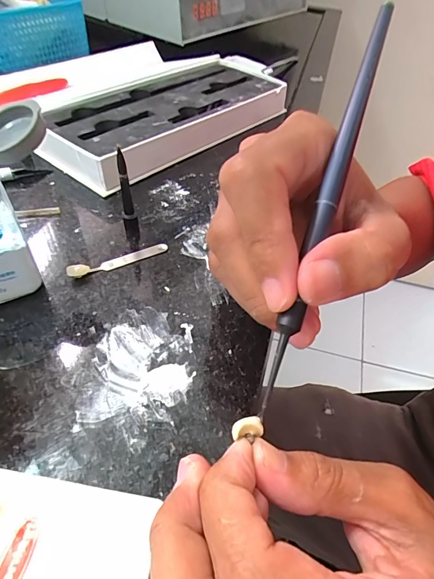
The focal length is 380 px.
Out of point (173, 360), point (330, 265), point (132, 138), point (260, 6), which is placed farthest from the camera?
point (260, 6)

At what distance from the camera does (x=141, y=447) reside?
0.470 ft

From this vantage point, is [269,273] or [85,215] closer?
[269,273]

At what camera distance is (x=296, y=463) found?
120 millimetres

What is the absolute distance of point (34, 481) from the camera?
12.3 cm

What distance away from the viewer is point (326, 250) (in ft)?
0.396

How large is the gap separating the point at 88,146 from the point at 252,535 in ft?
0.799

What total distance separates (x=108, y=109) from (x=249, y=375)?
241 mm

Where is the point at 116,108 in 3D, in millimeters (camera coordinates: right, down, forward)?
(-77, -139, 305)

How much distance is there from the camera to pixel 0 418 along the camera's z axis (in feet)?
0.487

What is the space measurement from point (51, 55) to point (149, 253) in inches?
14.37

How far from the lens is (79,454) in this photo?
0.140m

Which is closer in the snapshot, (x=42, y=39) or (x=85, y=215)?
(x=85, y=215)

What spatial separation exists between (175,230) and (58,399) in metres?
0.123

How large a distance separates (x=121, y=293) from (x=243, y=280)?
8.6cm

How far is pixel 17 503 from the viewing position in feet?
0.388

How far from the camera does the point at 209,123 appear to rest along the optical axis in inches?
11.86

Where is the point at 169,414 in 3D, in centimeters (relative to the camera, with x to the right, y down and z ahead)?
(-1.9, 5.1, 15.3)

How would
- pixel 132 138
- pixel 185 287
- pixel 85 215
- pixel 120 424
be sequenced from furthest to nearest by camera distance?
pixel 132 138, pixel 85 215, pixel 185 287, pixel 120 424

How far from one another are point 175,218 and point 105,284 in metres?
0.070

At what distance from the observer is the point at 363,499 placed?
12.0cm

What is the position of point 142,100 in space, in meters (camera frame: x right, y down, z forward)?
(-0.060, -0.152, 0.318)

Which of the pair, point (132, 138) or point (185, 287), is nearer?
point (185, 287)
